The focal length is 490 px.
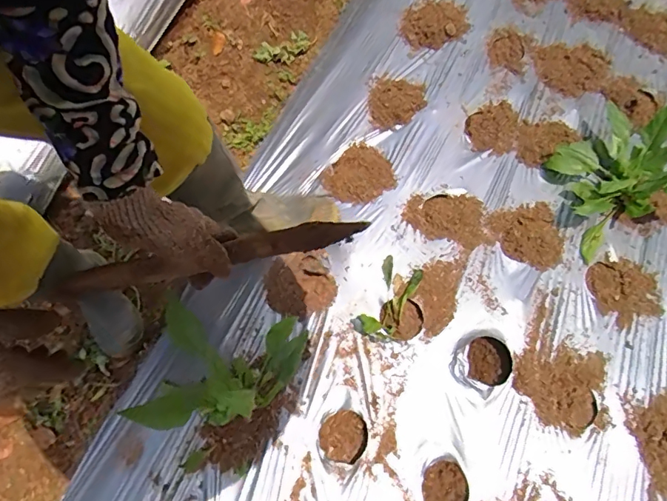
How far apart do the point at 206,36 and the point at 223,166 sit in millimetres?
706

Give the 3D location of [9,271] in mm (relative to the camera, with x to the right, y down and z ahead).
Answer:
(-406, 26, 615)

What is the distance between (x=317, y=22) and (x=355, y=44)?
24.1cm

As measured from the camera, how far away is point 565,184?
925 mm

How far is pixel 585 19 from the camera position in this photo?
3.607 ft

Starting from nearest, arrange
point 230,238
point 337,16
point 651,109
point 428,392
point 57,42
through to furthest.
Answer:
1. point 57,42
2. point 230,238
3. point 428,392
4. point 651,109
5. point 337,16

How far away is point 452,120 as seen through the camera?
38.34 inches

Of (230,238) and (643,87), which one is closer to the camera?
(230,238)

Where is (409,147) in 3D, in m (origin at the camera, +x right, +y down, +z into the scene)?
(0.147, -0.200, 0.954)

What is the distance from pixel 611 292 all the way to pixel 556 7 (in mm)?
672

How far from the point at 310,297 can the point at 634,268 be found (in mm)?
583

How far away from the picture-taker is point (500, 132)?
96.7 cm

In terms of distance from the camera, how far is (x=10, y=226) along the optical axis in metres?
0.653

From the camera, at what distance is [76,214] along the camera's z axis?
1123 millimetres

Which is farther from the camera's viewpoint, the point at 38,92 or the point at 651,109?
the point at 651,109

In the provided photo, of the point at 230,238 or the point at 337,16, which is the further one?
the point at 337,16

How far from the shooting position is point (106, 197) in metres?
0.413

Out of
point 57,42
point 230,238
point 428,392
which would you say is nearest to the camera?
point 57,42

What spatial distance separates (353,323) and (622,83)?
762 millimetres

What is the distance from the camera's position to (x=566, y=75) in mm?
1027

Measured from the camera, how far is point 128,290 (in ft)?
3.480

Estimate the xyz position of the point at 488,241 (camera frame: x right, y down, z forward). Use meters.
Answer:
(0.281, -0.016, 0.885)

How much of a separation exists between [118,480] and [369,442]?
392mm
